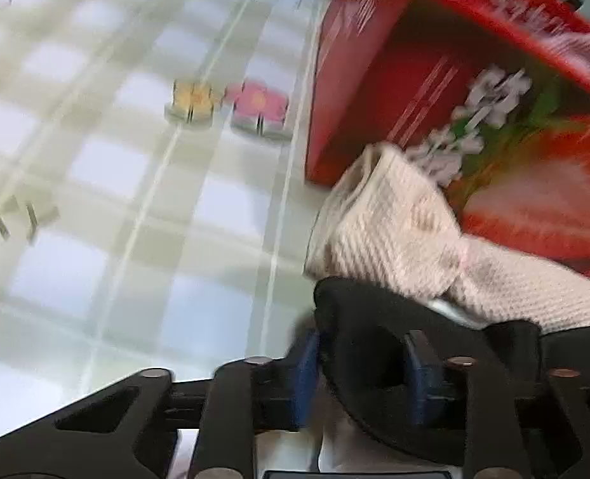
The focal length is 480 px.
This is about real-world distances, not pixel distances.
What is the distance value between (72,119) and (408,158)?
183 millimetres

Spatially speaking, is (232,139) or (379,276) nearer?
(379,276)

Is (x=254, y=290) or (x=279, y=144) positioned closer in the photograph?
(x=254, y=290)

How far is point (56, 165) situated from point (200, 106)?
3.86 inches

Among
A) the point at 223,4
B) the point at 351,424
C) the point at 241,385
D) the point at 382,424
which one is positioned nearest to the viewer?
the point at 241,385

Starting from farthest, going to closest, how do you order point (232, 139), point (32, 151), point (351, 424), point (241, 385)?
point (232, 139)
point (32, 151)
point (351, 424)
point (241, 385)

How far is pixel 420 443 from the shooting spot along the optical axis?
15.4cm

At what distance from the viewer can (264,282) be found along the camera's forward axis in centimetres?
21.8

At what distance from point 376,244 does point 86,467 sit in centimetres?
17.3

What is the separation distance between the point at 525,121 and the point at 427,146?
0.177ft

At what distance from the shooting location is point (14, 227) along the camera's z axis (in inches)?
7.23

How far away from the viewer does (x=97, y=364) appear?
16.7cm

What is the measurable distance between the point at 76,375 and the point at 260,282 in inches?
3.66

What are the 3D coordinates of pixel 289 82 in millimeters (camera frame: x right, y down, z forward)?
(-5, -110, 322)

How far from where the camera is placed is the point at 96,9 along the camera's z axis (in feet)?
0.960

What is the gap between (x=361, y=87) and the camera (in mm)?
217

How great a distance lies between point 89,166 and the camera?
218 mm

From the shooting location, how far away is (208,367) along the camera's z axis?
7.24 inches

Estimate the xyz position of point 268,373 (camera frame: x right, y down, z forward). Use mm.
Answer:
(-6, 30, 105)

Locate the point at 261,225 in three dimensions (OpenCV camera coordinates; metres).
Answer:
(-0.017, -0.007, 0.238)

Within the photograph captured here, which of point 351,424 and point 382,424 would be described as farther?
point 351,424

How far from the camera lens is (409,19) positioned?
187 mm

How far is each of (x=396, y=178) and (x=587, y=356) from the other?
0.125m
